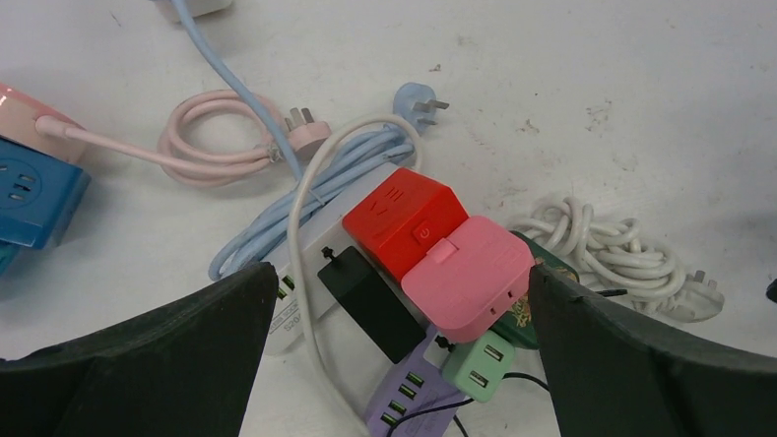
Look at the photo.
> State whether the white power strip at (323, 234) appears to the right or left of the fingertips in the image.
left
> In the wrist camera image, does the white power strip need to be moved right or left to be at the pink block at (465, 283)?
right
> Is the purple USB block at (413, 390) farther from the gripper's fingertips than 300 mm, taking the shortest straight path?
no
